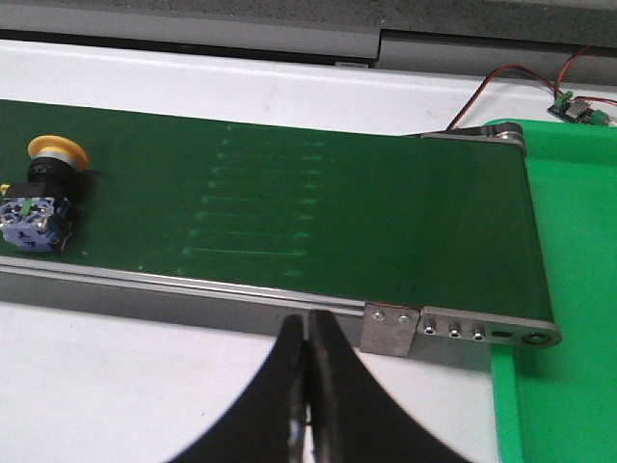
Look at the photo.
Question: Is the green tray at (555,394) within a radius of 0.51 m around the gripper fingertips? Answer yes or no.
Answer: yes

